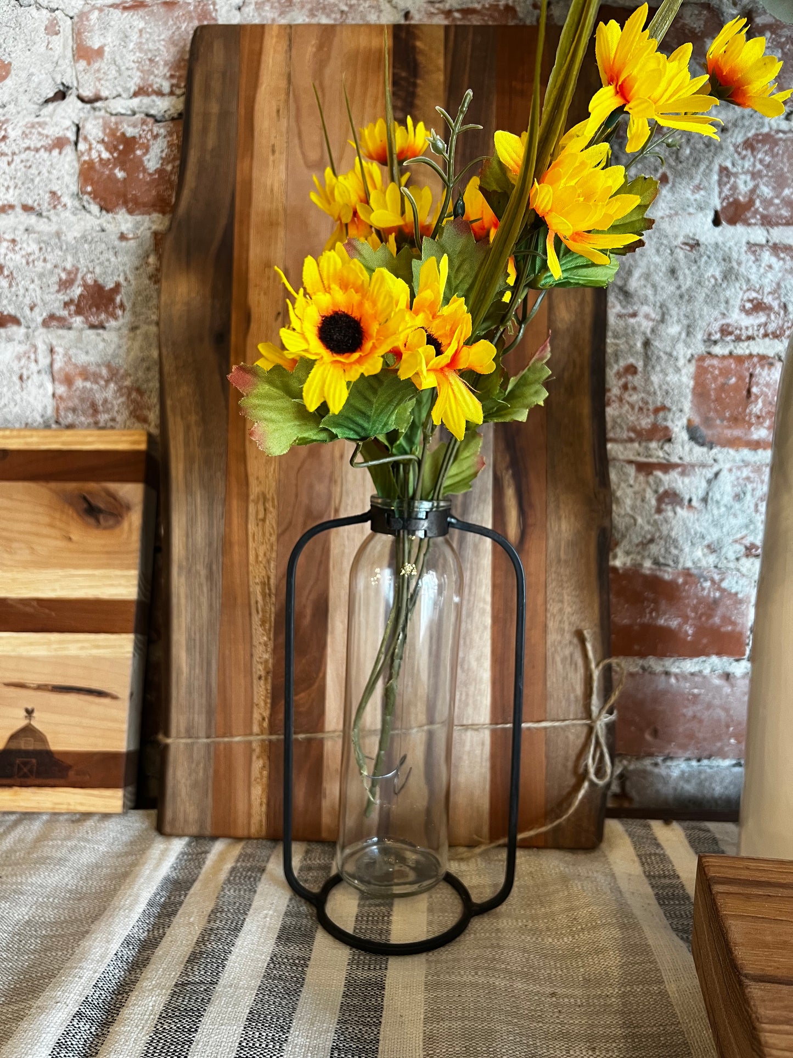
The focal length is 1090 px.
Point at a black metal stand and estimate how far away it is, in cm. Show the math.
Location: (515, 765)
Edges: (369, 511), (394, 952)
Span in pixels = √((394 − 369)² + (952 − 511)²) = 442 px
Actual span ≈ 25.0 cm
Distance from the camera = focal length × actual span / span in pixels = 1090 × 25.0 / 442 = 61.7 cm
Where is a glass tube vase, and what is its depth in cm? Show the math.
Location: (398, 700)
Edges: (388, 894), (410, 504)
Span in pixels = √((410 − 388)² + (894 − 504)²) = 391 px
Actual span ≈ 22.1 cm
Distance from the camera = focal length × actual span / span in pixels = 1090 × 22.1 / 391 = 61.6 cm
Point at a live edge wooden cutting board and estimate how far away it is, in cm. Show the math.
Location: (318, 482)
Edges: (305, 26), (451, 838)
Span in pixels = √((451 − 305)² + (838 − 26)²) = 825 px
Actual span ≈ 52.8 cm
Distance from the camera = focal length × actual span / span in pixels = 1090 × 52.8 / 825 = 69.8 cm
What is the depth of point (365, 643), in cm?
61.1
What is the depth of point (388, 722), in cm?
60.4
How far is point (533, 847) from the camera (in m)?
0.686
